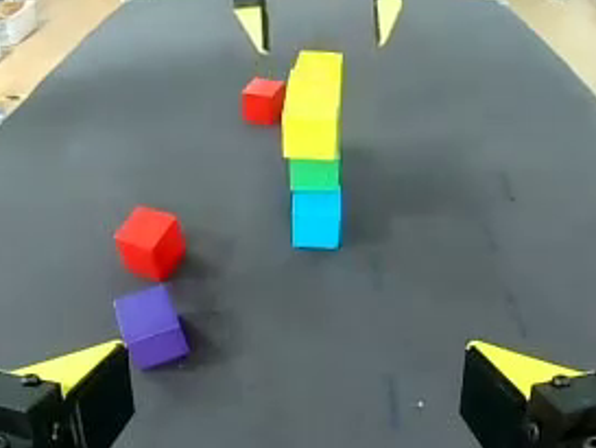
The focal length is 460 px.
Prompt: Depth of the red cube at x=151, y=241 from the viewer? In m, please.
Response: 0.256 m

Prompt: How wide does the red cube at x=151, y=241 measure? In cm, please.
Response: 4.2 cm

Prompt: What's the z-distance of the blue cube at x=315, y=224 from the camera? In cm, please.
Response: 28.9 cm

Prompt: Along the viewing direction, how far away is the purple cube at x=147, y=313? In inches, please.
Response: 8.5 in

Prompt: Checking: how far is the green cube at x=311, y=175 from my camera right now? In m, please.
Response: 0.279 m

